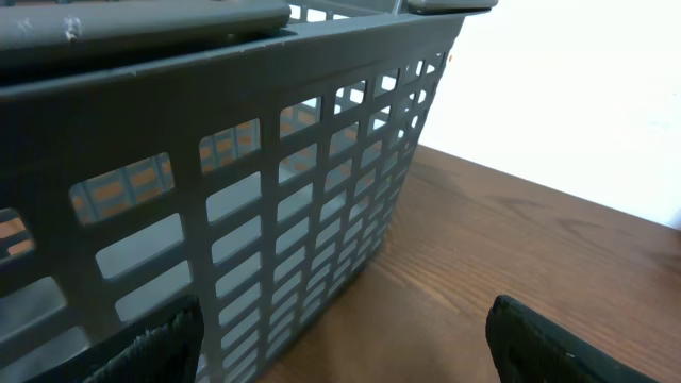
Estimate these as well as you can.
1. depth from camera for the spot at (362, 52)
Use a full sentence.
Looking through the camera, the spot at (362, 52) is about 0.150 meters away.
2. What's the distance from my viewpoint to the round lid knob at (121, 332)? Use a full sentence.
I can't see the round lid knob here.
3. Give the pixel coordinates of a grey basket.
(265, 202)
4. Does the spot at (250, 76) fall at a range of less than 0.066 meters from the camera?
No.
